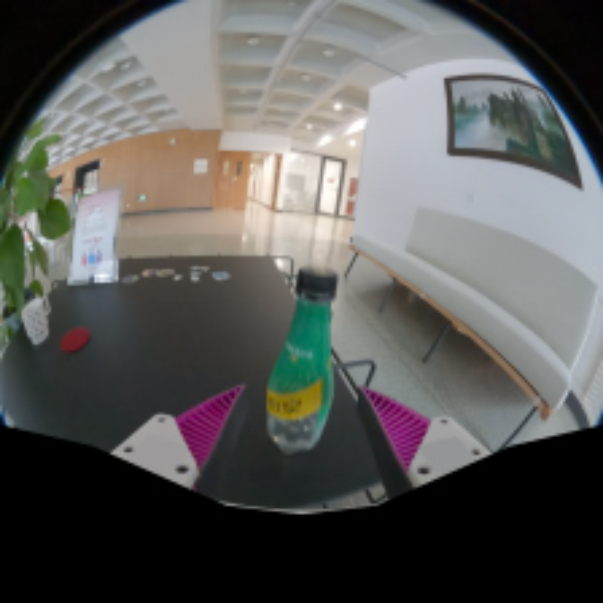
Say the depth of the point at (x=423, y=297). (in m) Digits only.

1.160

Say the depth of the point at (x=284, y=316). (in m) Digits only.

0.544

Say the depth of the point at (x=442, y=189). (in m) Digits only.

1.892

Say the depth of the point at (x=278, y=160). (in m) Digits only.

6.942

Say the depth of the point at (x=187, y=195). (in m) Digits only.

6.380

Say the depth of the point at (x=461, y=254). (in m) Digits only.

1.523

